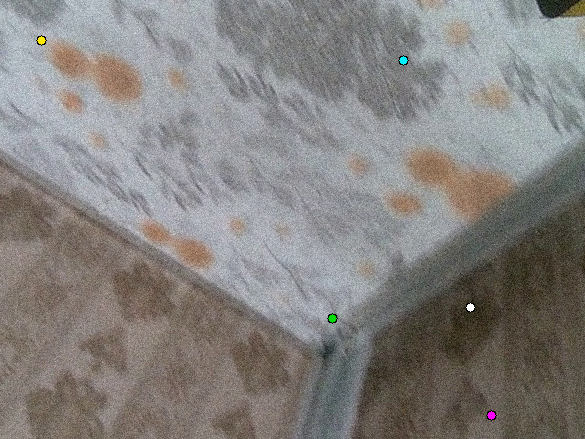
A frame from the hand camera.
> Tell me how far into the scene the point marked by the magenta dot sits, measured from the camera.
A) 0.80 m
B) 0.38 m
B
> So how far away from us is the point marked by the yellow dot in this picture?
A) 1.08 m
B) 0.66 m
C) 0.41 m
C
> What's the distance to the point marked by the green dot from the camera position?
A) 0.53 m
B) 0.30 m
A
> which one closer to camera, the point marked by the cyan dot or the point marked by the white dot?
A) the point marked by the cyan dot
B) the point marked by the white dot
A
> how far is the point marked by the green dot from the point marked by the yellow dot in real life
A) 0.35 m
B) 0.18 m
A
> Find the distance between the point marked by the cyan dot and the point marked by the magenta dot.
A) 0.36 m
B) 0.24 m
B
